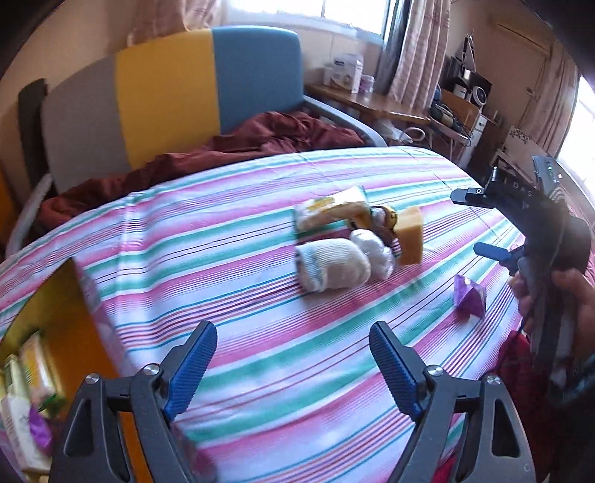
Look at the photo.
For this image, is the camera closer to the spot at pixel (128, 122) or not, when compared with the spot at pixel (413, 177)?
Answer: No.
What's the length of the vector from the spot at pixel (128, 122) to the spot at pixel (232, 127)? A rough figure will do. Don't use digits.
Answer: Forty-one centimetres.
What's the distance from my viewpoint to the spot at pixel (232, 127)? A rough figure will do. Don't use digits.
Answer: Seventy-six centimetres.
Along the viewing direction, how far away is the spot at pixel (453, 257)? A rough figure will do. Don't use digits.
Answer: Thirty centimetres.
